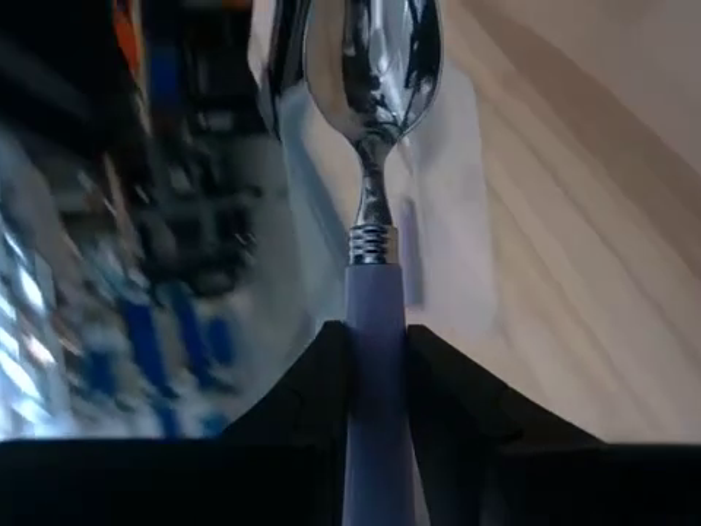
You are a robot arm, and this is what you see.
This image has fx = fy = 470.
How far from the camera would you say the surface at (697,282) is?
7.6 inches
How far from the camera would you say the surface at (170,241) is?
143.0 inches
How far from the camera would you say the surface at (469,392) is?
2.8 inches
How far from the camera would you say the surface at (671,173) is?
7.6 inches
How far from the camera would you say the surface at (397,402) is?
3.9 inches
How far from the camera would you say the surface at (251,105) is?
107.5 inches
What depth does the camera see the surface at (475,281) at?
12.4 inches
